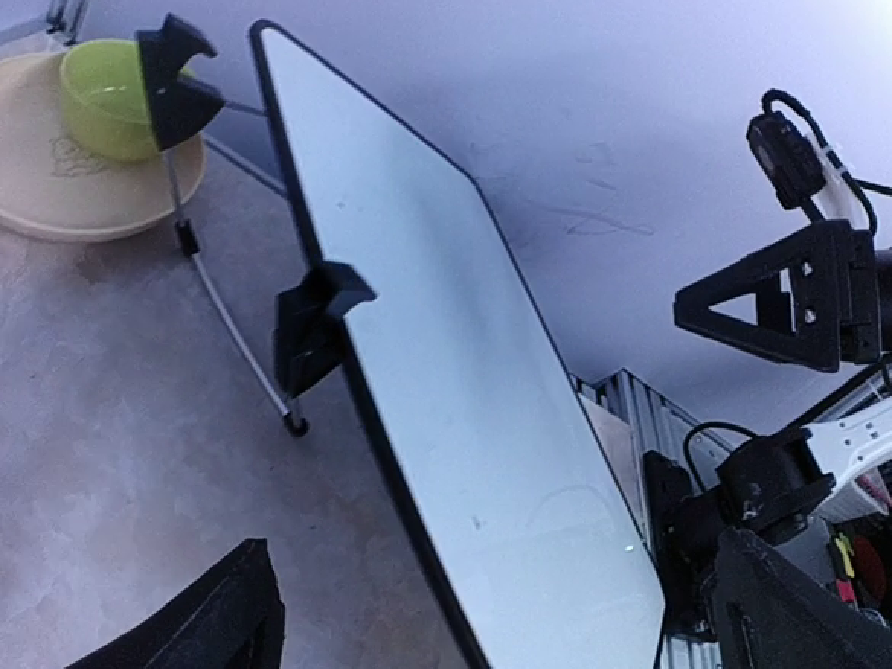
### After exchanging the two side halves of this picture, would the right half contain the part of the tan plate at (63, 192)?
Yes.

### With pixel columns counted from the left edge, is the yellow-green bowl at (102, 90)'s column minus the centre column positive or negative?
Negative.

